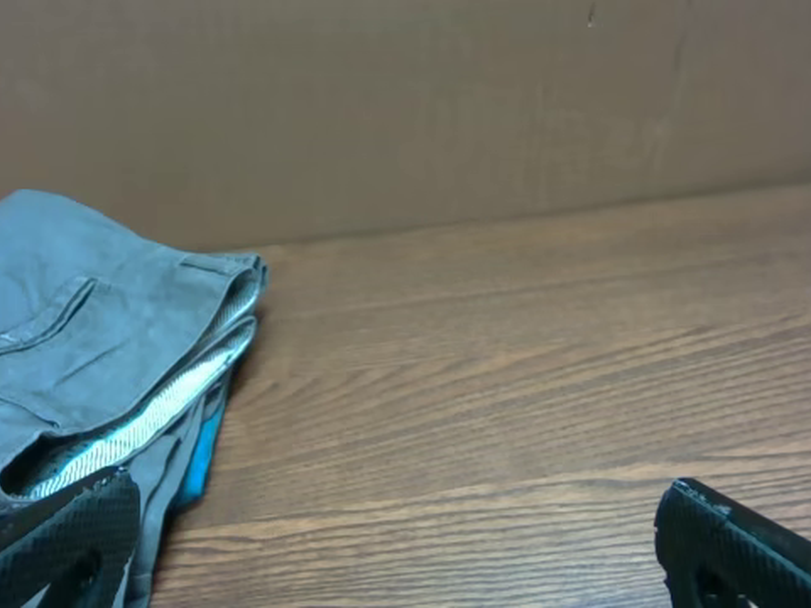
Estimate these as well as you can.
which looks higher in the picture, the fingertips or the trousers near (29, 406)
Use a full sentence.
In the picture, the trousers near (29, 406) appears higher than the fingertips.

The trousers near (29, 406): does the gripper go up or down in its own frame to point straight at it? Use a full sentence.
To aim directly at the trousers near (29, 406), the end effector must shift, in its own frame, down.

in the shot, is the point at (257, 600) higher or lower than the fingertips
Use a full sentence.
In the shot, the point at (257, 600) appears lower than the fingertips.

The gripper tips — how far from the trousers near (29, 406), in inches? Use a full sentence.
The trousers near (29, 406) lies roughly 10.2 inches from the fingertips.

